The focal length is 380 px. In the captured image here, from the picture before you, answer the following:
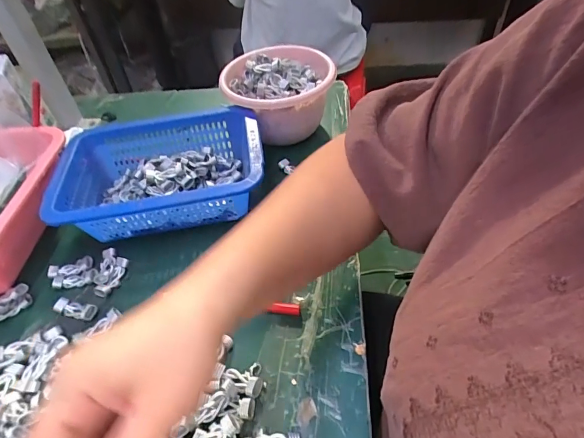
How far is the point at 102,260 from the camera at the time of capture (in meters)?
0.411

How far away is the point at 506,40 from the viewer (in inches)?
8.35

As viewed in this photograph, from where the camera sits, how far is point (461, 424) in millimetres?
175

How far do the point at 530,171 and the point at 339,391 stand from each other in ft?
0.711

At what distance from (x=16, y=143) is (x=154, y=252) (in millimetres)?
214

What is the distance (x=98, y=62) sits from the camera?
149.9 cm

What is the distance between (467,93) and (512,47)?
32mm

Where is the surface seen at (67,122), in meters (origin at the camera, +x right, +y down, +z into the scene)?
(-0.337, -0.145, 0.574)

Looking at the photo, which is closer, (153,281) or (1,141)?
(153,281)

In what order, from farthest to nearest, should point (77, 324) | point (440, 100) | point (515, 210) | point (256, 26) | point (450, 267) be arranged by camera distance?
point (256, 26) > point (77, 324) > point (440, 100) > point (450, 267) > point (515, 210)

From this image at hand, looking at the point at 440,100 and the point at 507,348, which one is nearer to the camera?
the point at 507,348

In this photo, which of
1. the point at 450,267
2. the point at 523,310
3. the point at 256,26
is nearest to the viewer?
the point at 523,310

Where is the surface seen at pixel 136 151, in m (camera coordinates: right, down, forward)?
(-0.193, -0.084, 0.474)

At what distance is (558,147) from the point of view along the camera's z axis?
17.5 cm

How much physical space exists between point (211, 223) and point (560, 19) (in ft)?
1.125

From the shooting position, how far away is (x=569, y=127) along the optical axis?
0.172 meters

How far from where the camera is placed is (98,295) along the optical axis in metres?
0.383

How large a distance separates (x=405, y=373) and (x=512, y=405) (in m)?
0.058

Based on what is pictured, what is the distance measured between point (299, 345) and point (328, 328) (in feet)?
0.098

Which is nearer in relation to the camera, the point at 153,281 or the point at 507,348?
the point at 507,348

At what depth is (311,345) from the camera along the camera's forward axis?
1.093ft

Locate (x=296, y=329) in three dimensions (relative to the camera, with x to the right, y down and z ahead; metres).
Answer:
(0.004, 0.100, 0.346)

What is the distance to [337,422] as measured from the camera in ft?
0.957
